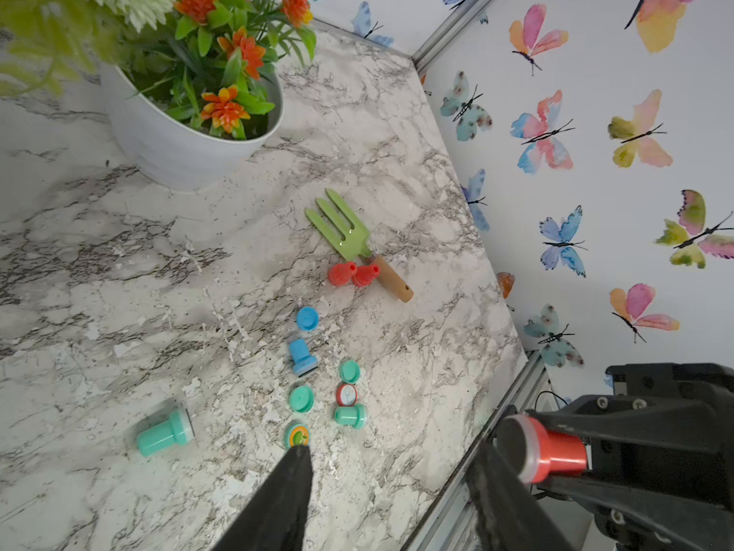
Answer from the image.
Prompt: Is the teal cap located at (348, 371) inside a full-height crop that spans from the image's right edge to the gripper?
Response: no

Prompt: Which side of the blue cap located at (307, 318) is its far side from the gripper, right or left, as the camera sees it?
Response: left

